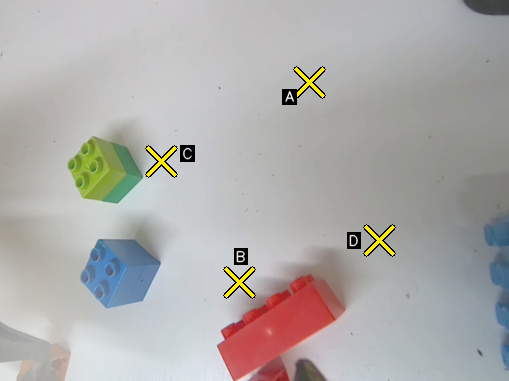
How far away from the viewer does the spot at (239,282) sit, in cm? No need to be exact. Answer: It's roughly 23 cm from the lens.
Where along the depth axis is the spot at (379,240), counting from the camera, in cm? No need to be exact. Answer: Maybe 21 cm.
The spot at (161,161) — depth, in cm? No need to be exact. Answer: Maybe 26 cm.
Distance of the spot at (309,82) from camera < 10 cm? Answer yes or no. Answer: no
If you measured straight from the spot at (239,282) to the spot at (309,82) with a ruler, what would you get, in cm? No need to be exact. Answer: I'd say 12 cm.
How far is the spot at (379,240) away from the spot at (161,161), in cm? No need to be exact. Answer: Approximately 15 cm.
